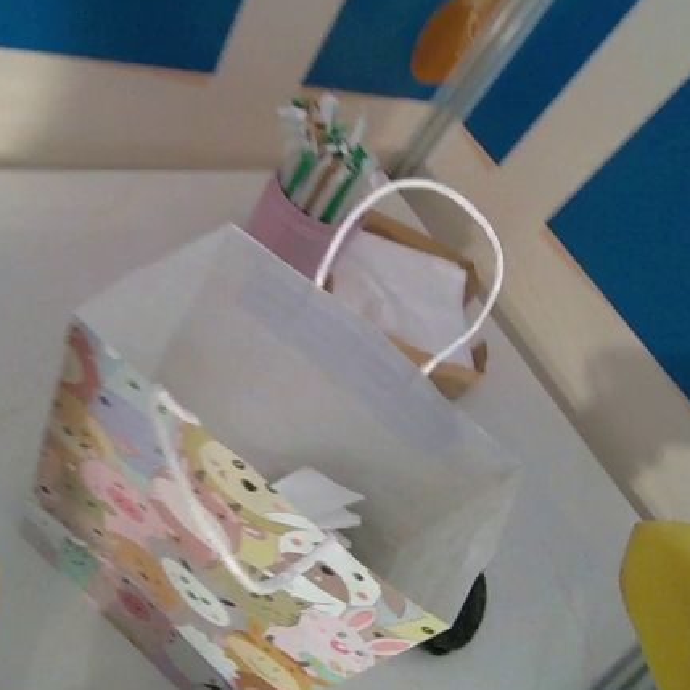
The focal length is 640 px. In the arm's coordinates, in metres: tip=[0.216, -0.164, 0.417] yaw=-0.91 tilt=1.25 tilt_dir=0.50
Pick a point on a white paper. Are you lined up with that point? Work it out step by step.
White paper: pixel (319, 502)
Where the gripper would land if it went straight down: below the picture
Error right in the picture ≈ 0.113 m
Error up in the picture ≈ 0.136 m
Picture right, in the arm's axes = (cos(yaw), sin(yaw)) = (cos(-0.91), sin(-0.91)) = (0.614, -0.790)
Picture up, in the arm's axes = (-sin(yaw), cos(yaw)) = (0.790, 0.614)
Move = error right × picture right + error up × picture up = 0.113 × (0.614, -0.790) + 0.136 × (0.790, 0.614) = (0.177, -0.006) m
New position = tip + move = (0.216, -0.164) + (0.177, -0.006) = (0.393, -0.170) m
Length of the move = √(0.177² + (-0.006)²) = 0.177 m
Lined up (within 0.02 m)? 0.177 ≥ 0.02, so no
